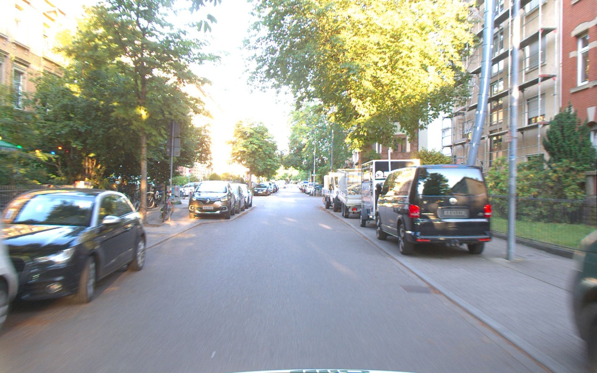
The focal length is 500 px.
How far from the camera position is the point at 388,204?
42.8 feet

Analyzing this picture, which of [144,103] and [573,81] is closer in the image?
[144,103]

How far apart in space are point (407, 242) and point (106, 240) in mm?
6574

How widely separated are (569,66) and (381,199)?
13.2 m

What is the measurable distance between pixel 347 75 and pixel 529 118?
11.0 meters

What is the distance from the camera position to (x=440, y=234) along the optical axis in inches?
422

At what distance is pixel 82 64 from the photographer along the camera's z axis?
1946 cm

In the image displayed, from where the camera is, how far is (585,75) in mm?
21848

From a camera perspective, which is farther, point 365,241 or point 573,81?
point 573,81

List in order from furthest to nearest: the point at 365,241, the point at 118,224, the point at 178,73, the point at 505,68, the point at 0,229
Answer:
the point at 505,68 → the point at 178,73 → the point at 365,241 → the point at 118,224 → the point at 0,229

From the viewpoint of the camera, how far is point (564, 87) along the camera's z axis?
22.2 m

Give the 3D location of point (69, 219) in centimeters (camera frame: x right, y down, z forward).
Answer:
(-380, 57, 815)

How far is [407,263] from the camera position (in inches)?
396

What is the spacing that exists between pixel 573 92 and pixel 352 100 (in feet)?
33.6

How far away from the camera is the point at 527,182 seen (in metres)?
18.1

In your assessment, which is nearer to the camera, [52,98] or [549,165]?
[549,165]

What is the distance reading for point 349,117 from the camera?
28.7 meters

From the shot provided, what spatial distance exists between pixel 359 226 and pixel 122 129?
9359mm

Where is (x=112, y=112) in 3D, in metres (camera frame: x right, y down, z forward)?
(-7.08, -2.51, 18.61)

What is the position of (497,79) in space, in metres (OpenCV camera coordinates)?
(11.44, -5.83, 29.59)

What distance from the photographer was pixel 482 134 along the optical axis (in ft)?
83.7

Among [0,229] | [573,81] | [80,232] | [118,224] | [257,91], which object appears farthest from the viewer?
[257,91]

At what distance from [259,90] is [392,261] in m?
16.0
